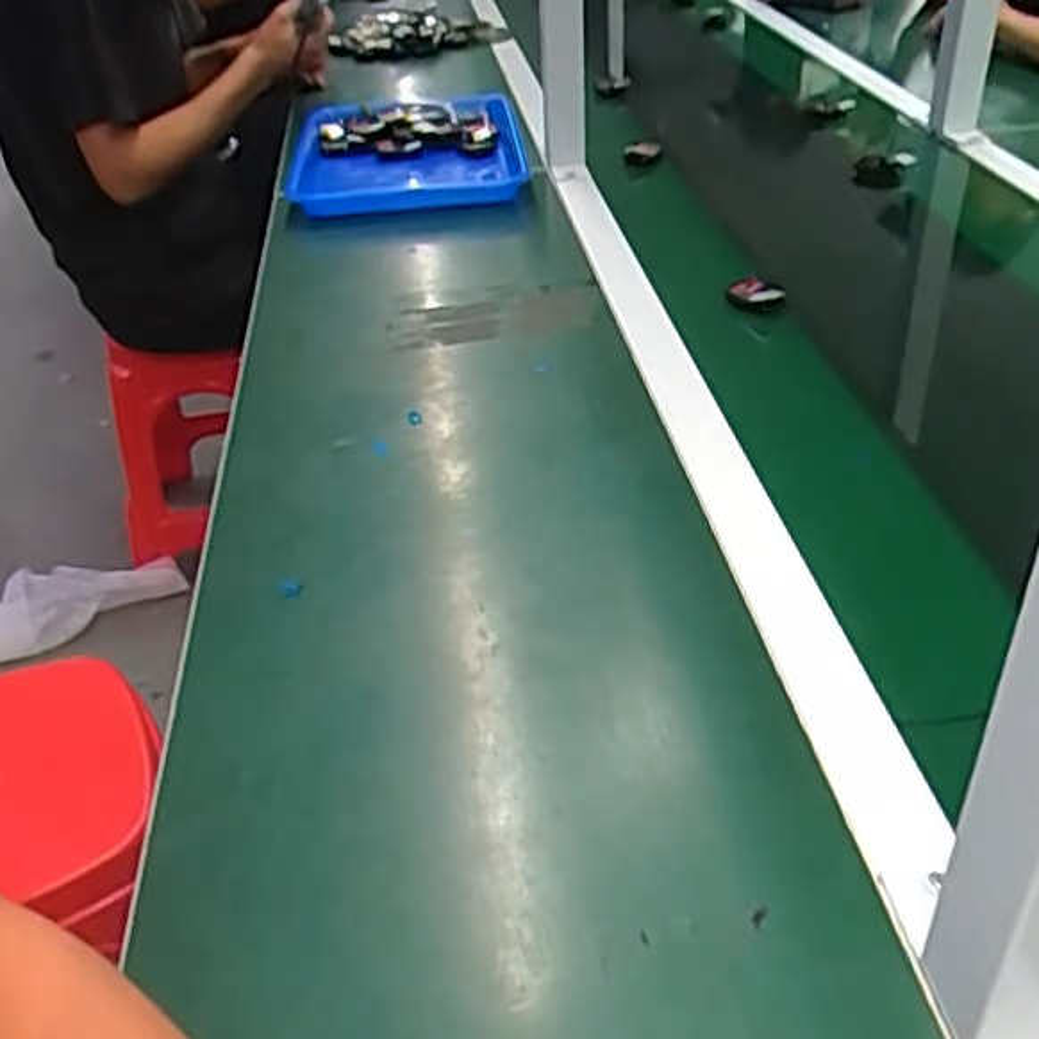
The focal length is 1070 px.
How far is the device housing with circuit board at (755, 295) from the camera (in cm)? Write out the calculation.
Endpoints: (725, 294), (786, 294)
Actual span ≈ 4.9 cm
Span in the image = 786 − 725 = 61 px
Distance = focal length × actual span ÷ span in the image = 1070 × 4.9 ÷ 61 = 86.0 cm
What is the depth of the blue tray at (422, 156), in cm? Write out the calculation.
Endpoints: (286, 176), (528, 159)
Actual span ≈ 26.1 cm
Span in the image = √((528 − 286)² + (176 − 159)²) = 243 px
Distance = focal length × actual span ÷ span in the image = 1070 × 26.1 ÷ 243 = 114.9 cm
